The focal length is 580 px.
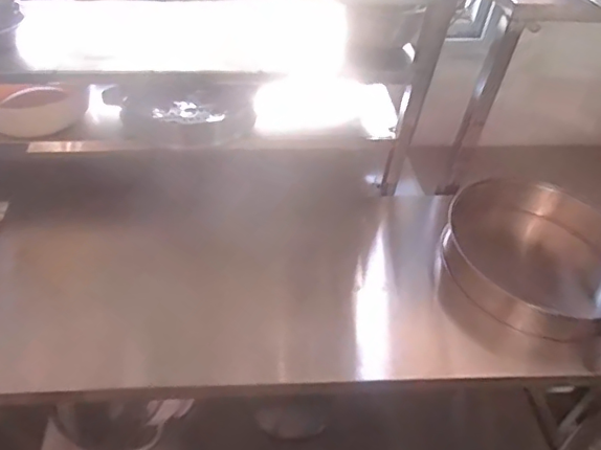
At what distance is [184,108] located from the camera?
1.167m

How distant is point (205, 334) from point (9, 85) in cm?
74.0

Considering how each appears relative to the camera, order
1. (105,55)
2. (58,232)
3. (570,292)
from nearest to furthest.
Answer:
(105,55)
(58,232)
(570,292)

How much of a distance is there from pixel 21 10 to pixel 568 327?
1.115m

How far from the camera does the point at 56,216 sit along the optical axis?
118.1cm

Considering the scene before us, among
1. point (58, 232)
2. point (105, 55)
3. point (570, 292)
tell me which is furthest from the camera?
point (570, 292)

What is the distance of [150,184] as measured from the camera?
117.6 centimetres

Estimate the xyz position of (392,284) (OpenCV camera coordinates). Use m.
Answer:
(0.260, 0.159, 1.816)

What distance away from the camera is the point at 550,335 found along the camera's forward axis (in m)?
1.135

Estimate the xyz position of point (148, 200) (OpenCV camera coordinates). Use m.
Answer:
(-0.321, -0.055, 1.192)

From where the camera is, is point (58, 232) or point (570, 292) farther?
point (570, 292)

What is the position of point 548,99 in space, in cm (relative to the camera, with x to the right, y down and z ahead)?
(68.8, -36.3, 167.6)

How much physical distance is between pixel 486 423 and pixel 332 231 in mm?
688

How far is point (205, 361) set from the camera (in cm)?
149.1

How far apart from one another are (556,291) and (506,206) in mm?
271

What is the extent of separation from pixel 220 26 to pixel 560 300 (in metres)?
0.925

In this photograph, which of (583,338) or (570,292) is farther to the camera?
(570,292)

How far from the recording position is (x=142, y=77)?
108.2 centimetres

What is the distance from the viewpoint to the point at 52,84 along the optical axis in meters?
1.059

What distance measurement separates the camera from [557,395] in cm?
172.5

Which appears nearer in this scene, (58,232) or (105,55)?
(105,55)

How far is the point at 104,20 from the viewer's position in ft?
3.184

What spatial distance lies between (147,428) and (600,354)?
874 millimetres
